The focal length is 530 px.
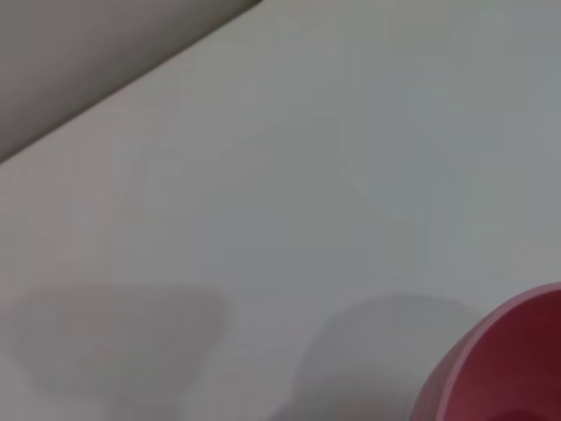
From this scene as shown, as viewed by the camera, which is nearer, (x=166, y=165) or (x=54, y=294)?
(x=54, y=294)

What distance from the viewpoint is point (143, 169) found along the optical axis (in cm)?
32.9

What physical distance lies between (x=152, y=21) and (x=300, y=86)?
0.11 meters

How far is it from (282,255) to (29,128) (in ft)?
0.60

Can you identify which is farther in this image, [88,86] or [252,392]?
[88,86]

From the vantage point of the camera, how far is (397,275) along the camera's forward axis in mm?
307

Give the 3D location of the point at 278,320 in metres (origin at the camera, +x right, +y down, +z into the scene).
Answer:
(0.002, 0.058, 0.285)

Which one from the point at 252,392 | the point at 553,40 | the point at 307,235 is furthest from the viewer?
the point at 553,40

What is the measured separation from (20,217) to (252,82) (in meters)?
0.18

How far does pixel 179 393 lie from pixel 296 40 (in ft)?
0.89

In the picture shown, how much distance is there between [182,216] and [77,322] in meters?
0.08

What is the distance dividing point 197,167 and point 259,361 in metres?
0.13

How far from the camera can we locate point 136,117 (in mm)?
352

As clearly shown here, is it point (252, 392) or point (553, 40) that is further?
point (553, 40)

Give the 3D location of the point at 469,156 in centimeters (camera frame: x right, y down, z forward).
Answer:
(13.1, -3.8, 36.2)

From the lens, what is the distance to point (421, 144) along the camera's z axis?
36.3cm

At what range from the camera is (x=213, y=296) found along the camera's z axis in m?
0.29

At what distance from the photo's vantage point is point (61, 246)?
29.5 centimetres

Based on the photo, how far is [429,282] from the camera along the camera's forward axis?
0.31 metres

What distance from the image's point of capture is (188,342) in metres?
0.27

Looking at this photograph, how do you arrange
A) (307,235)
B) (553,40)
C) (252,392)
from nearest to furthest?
(252,392) → (307,235) → (553,40)

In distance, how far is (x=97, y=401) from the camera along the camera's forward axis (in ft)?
0.83

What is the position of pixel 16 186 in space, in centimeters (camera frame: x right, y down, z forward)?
(-15.0, -1.5, 31.4)
